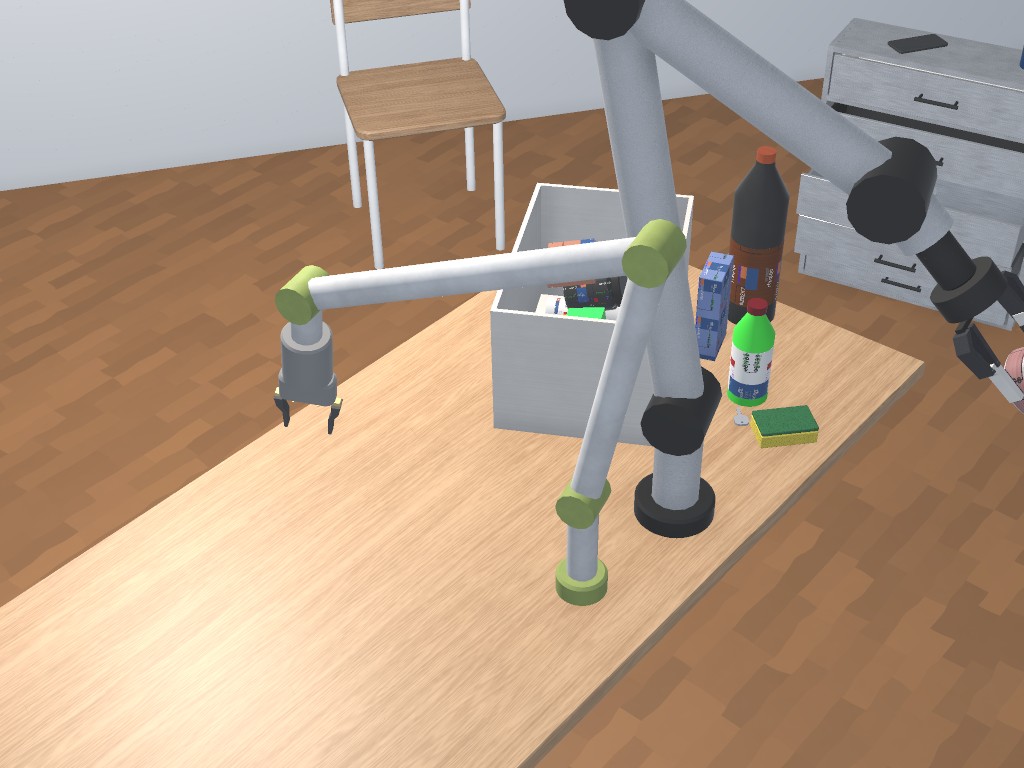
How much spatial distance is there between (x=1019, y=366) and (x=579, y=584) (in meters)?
0.61

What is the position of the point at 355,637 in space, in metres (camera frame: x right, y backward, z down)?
(-0.203, -1.765, 0.330)

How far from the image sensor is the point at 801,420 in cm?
205.5

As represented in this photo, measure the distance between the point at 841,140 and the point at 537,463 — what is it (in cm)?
73.3

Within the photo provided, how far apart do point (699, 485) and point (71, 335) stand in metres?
2.49

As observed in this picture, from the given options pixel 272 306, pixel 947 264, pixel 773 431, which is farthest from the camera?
pixel 272 306

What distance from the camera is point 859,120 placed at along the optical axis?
3.63 m

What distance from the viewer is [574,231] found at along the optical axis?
7.521 ft

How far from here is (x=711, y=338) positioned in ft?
7.22

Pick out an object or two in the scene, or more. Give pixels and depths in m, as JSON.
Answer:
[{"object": "box", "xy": [713, 304], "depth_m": 2.160}, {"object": "bottle", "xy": [751, 356], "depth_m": 2.071}]

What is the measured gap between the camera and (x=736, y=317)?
2298 millimetres

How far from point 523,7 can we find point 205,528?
3111 millimetres

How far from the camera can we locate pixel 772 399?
7.035 feet

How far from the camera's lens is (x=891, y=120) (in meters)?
3.81

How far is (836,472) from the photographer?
3.35m

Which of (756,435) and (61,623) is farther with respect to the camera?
(756,435)

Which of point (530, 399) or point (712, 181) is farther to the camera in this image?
point (712, 181)

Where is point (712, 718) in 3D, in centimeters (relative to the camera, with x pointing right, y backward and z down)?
(40.8, -276.0, 68.0)
